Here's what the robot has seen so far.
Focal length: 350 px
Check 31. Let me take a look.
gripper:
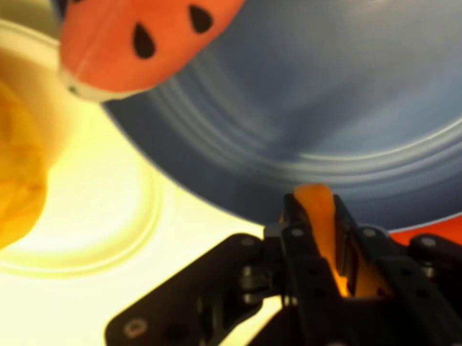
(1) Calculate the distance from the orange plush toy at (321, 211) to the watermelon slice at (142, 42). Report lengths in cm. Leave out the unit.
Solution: 9.5
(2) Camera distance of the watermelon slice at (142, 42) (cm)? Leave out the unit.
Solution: 11.7
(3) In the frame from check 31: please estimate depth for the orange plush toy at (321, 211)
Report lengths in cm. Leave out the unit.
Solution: 14.9
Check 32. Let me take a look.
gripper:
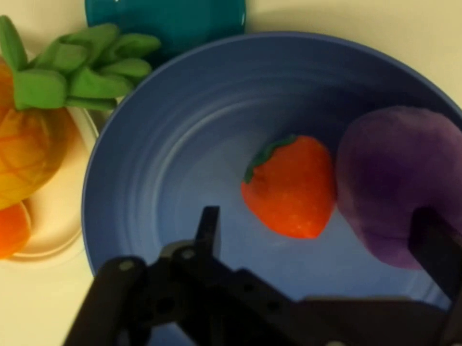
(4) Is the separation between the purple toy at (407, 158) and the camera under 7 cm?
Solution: Nope
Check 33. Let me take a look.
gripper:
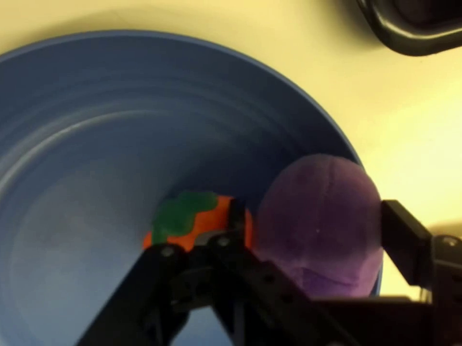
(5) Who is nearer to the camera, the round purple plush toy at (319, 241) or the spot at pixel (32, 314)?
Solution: round purple plush toy at (319, 241)
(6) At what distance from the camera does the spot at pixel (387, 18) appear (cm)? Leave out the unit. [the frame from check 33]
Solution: 16.6
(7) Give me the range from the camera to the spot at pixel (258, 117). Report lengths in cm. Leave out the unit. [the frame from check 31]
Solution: 19.2
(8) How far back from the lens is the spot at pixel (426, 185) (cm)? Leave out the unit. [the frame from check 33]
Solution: 22.8
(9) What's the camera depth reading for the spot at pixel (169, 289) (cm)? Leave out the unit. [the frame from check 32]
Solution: 11.3
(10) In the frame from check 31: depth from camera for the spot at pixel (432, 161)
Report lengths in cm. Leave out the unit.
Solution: 19.5
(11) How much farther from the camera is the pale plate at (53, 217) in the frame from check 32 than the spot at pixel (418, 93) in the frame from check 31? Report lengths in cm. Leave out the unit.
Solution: 10.2
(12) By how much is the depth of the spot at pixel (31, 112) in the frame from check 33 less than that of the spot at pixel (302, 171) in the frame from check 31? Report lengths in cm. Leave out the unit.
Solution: 4.2
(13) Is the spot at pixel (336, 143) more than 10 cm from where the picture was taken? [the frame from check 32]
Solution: Yep
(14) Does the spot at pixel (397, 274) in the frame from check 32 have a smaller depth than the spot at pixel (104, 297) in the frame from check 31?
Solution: Yep
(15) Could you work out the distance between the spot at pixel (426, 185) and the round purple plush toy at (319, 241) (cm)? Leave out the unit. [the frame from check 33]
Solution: 11.9
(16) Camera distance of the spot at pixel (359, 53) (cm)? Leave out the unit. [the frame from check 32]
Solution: 17.7
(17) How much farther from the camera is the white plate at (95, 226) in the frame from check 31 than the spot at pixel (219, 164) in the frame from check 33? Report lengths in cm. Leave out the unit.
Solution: 4.2
